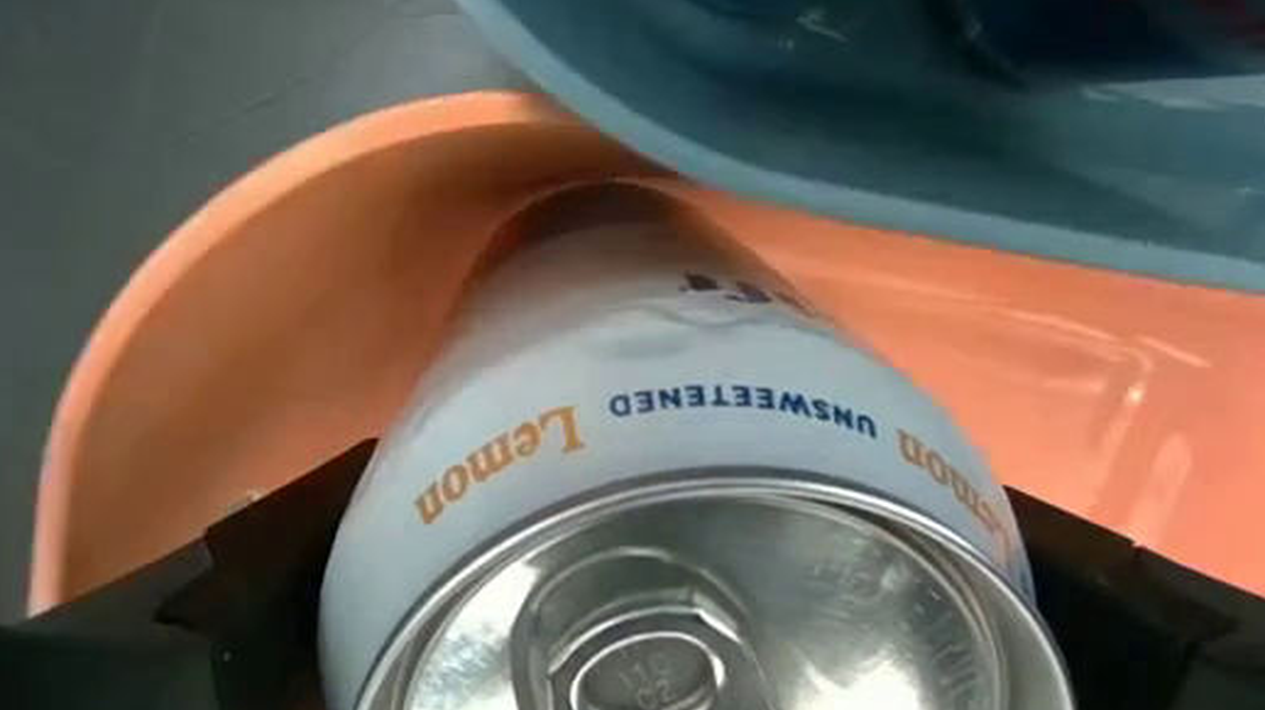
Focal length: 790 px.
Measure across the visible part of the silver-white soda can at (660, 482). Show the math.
Real size ≈ 5.7 cm
Edge pixels: (363, 482), (994, 482)
Size in the image = 994 - 363 = 631 px
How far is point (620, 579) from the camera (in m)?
0.061
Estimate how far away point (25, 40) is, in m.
0.175
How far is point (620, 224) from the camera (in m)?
0.107
